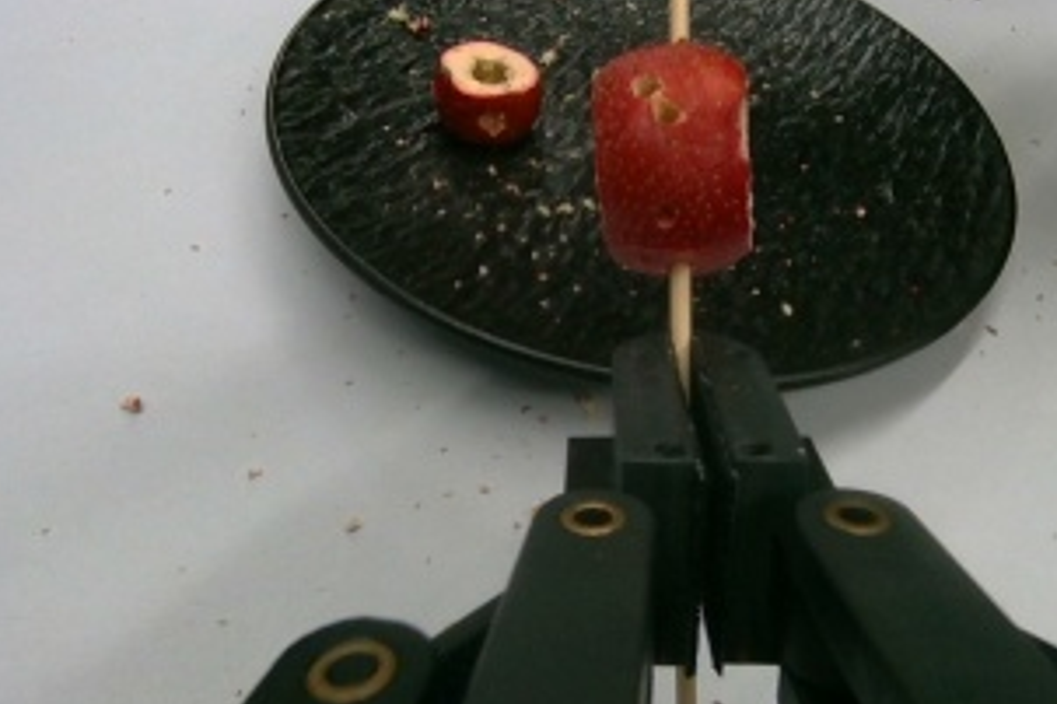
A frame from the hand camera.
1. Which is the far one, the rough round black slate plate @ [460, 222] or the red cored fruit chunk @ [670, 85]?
rough round black slate plate
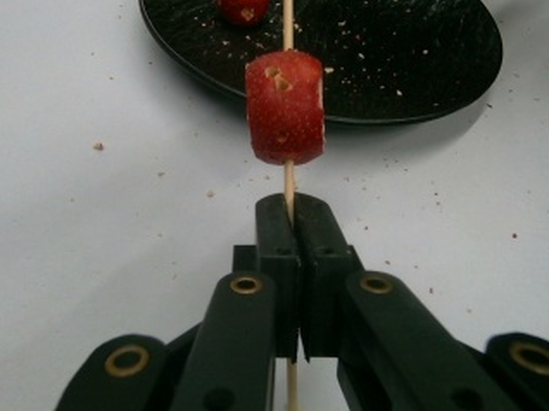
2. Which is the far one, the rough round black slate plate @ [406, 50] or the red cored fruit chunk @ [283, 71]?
rough round black slate plate
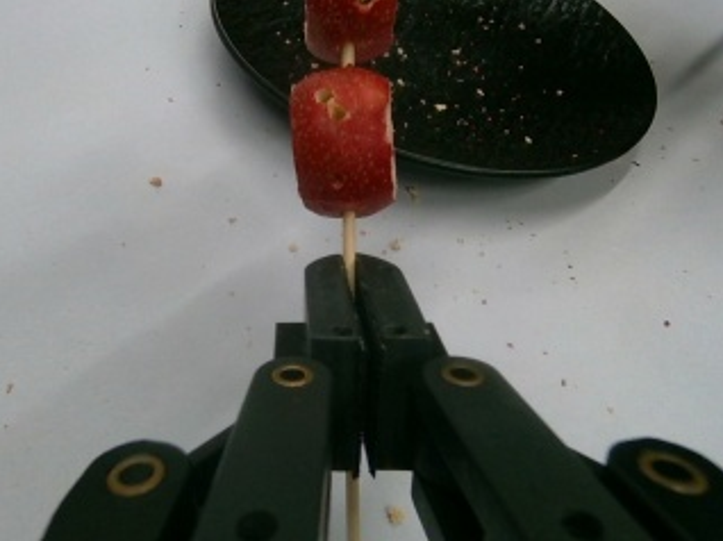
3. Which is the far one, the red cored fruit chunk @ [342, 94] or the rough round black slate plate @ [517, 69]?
rough round black slate plate
